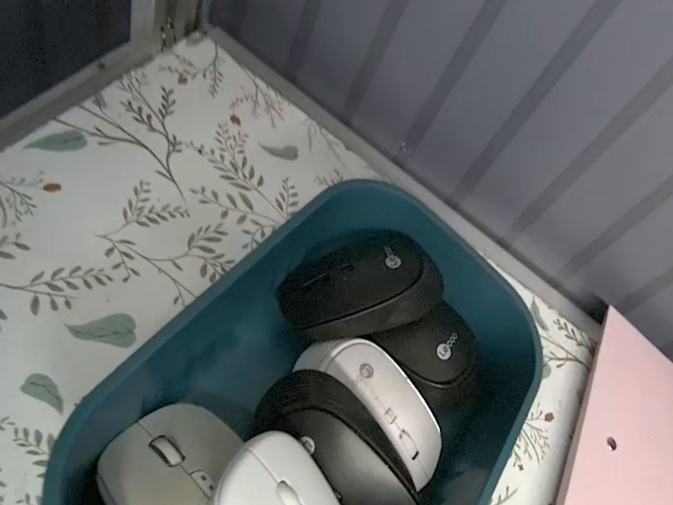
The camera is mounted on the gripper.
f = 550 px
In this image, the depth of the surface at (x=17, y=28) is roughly 37.5 cm.
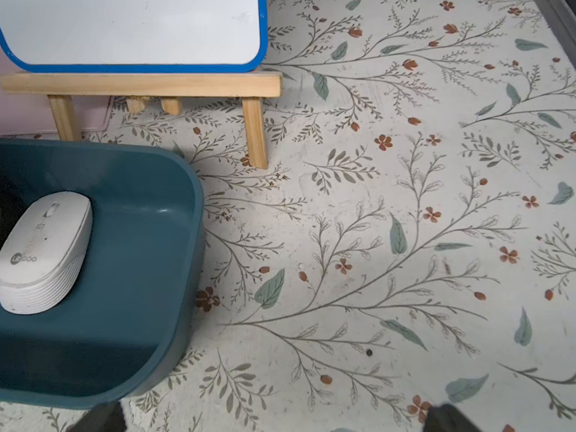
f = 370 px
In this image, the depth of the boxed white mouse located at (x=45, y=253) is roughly 27.5 cm.
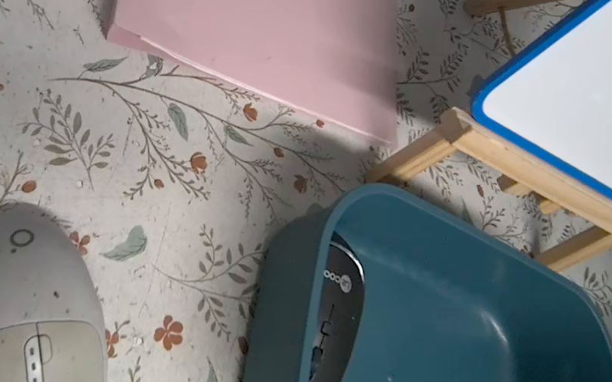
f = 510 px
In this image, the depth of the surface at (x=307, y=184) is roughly 36.2 cm.
